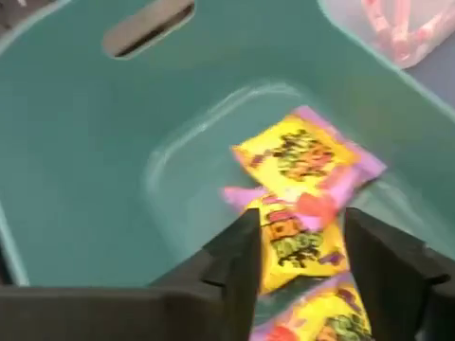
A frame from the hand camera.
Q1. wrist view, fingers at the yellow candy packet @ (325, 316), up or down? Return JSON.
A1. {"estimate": "down"}

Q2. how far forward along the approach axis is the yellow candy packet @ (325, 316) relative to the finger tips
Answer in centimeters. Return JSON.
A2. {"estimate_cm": 3.6}

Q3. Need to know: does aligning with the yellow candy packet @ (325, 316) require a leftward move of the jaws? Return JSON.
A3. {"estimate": false}

